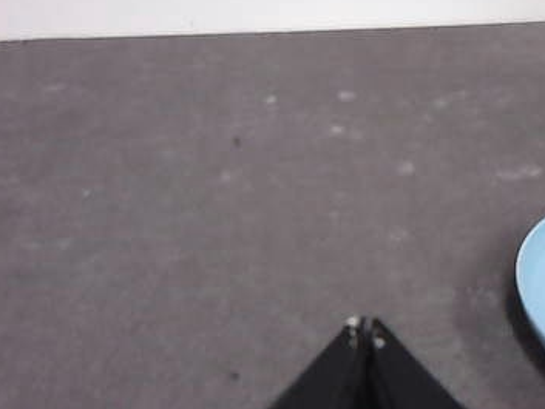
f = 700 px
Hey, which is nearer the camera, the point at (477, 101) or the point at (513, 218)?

the point at (513, 218)

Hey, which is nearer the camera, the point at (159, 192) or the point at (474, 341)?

the point at (474, 341)

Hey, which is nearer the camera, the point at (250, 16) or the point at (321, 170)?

the point at (321, 170)

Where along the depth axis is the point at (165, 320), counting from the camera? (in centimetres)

35.6 cm

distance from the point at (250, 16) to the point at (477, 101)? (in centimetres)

29.7 cm

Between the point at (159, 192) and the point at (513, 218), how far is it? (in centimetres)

22.8 cm

